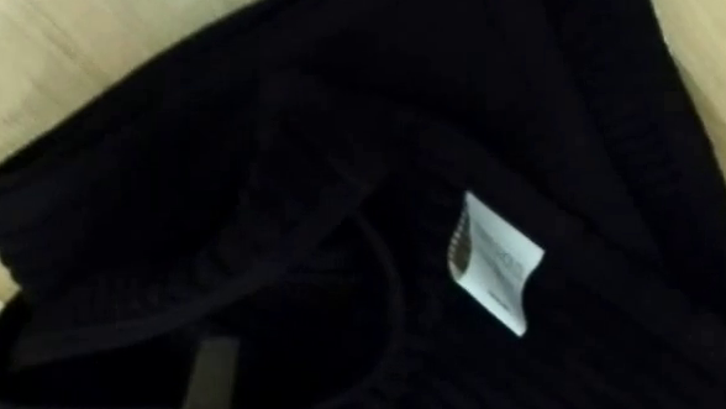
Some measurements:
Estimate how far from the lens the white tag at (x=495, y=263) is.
0.260 meters.
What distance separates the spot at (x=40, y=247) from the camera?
0.248 meters.
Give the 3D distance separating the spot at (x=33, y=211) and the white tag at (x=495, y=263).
0.129 meters.
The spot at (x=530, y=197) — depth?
0.264 meters.
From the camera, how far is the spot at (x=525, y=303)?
0.270 meters.
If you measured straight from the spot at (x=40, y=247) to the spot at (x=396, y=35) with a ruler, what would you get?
0.115 meters.
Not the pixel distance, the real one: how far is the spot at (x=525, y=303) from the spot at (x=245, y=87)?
0.103 meters.
